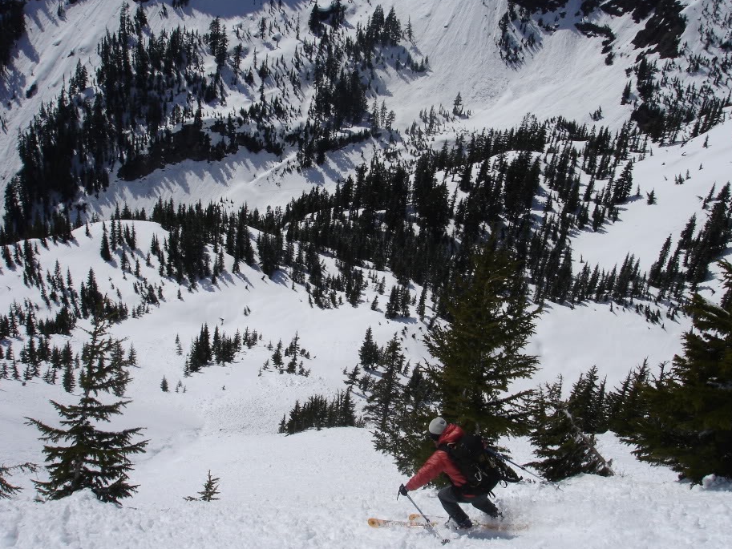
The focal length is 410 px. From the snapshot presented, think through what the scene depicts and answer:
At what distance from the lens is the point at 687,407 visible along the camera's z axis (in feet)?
28.8

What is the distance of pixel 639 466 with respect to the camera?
47.6ft

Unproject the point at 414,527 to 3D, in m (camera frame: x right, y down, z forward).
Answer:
(0.98, 5.16, 8.32)

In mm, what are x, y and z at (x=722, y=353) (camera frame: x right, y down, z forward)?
(7623, 1695, 8784)

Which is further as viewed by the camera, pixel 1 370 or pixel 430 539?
pixel 1 370

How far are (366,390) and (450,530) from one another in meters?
53.8

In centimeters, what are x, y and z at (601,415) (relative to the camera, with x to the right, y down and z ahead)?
(1979, 1191, 3447)

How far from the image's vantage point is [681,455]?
9010 mm

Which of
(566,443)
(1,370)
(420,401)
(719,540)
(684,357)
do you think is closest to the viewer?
(719,540)

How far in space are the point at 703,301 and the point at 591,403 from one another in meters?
29.6

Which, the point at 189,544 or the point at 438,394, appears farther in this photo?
the point at 438,394

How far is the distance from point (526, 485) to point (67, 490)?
1340cm

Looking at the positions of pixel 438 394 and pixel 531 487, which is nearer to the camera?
pixel 531 487

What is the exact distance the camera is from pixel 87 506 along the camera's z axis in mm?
8728

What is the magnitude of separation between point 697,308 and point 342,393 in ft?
168

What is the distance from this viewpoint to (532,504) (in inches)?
370

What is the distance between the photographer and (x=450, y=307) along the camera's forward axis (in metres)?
13.3

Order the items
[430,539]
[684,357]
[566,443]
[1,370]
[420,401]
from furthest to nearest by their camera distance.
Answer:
1. [1,370]
2. [420,401]
3. [566,443]
4. [684,357]
5. [430,539]

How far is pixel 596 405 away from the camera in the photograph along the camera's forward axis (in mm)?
36097

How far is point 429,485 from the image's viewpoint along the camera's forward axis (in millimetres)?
12879

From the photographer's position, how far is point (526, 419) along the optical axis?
12.2m

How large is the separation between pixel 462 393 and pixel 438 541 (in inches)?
219

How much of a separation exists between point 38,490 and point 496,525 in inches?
519
